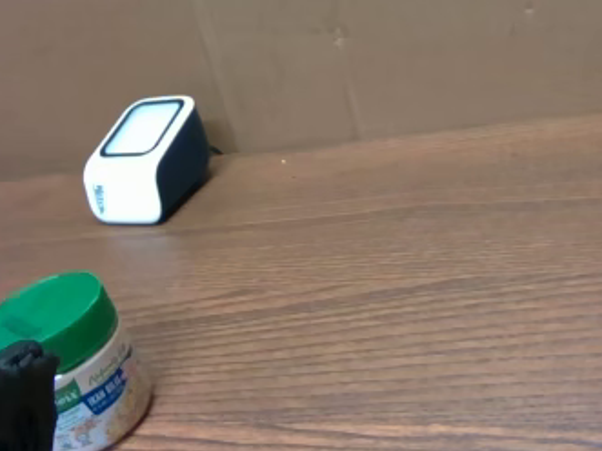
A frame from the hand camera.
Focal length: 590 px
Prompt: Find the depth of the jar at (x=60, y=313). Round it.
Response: Approximately 31 centimeters

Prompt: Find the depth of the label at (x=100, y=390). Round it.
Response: Approximately 32 centimeters

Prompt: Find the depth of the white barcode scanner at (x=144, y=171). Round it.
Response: Approximately 55 centimeters

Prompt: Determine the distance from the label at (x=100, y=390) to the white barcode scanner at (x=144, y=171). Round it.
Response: Approximately 27 centimeters

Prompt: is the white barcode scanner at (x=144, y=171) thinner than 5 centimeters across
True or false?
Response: False

